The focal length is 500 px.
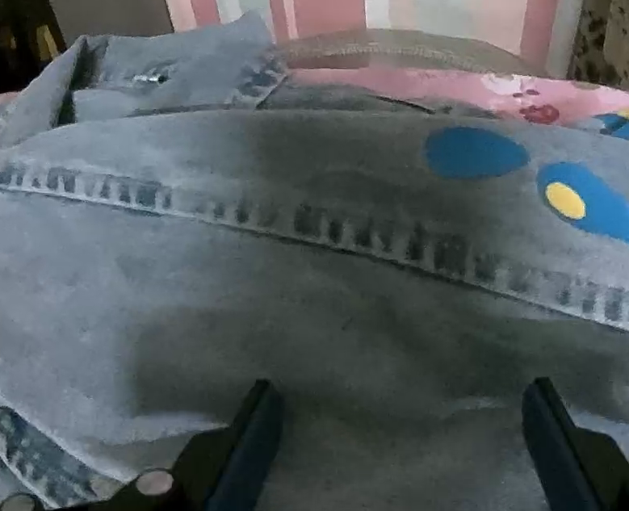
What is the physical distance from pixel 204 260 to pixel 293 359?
4.1 cm

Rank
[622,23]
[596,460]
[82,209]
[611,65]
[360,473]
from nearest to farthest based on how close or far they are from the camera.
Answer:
1. [596,460]
2. [360,473]
3. [82,209]
4. [622,23]
5. [611,65]

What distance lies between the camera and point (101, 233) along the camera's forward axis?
0.157m

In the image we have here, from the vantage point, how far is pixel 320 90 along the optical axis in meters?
0.231

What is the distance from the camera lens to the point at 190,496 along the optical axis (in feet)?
0.254

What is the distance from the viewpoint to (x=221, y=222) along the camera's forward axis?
148mm

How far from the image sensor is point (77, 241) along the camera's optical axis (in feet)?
0.517

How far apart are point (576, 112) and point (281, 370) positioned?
0.637 ft

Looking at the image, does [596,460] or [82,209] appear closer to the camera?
[596,460]

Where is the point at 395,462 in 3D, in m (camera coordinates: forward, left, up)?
(0.107, -0.017, -0.048)

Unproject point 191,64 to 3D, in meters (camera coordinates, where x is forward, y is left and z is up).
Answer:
(0.238, 0.066, 0.096)

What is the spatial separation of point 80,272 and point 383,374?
0.102 m

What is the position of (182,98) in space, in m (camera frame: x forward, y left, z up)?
(0.224, 0.065, 0.073)

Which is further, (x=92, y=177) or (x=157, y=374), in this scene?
(x=92, y=177)

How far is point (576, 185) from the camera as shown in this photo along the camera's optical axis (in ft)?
0.385

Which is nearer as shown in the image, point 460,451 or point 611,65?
point 460,451

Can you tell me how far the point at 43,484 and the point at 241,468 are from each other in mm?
93

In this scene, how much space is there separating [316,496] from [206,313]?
5.9cm

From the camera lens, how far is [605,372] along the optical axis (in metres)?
0.109

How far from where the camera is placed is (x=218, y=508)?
0.076 meters

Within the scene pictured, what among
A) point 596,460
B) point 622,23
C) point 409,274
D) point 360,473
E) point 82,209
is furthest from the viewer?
point 622,23

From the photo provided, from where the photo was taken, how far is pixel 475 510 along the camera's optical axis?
0.095 metres

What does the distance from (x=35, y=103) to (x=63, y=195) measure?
13.1 centimetres
